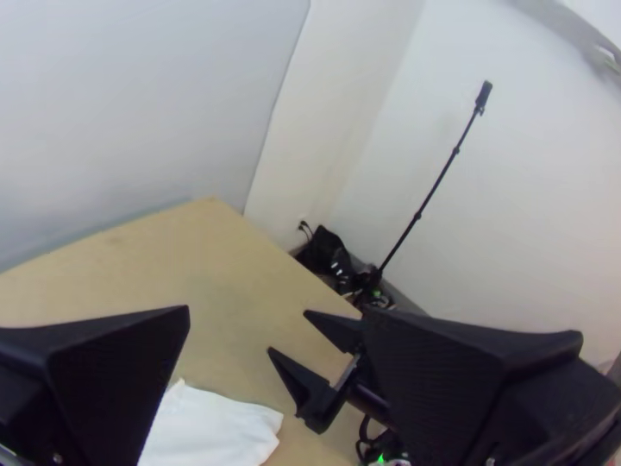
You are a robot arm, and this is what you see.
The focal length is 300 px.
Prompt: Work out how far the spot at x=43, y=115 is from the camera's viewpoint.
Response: 34.8 cm

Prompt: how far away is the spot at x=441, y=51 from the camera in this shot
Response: 129.8 cm

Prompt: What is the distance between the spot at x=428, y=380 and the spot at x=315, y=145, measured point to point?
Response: 128.5 cm

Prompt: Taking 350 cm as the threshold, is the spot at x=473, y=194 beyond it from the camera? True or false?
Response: False

